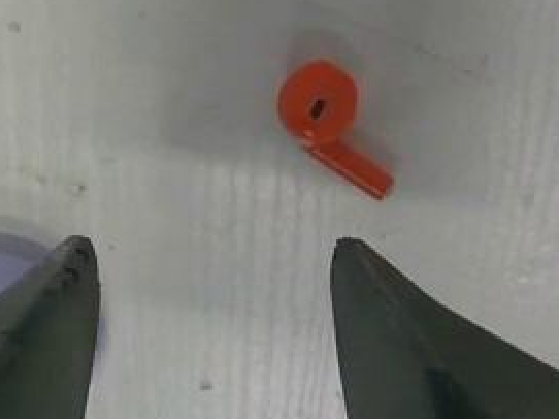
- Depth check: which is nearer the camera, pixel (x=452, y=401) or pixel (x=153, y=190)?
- Should be pixel (x=452, y=401).
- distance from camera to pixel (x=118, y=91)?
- It's roughly 17.2 cm from the lens.
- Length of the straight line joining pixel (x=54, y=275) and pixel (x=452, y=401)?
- It comes to 6.5 cm.
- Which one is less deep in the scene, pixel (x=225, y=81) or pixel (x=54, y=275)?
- Pixel (x=54, y=275) is closer.
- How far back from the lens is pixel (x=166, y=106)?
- I'd say 17.2 cm.
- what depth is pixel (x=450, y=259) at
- The depth is 17.8 cm.
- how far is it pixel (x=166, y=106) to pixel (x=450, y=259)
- Somewhere around 7.0 cm.
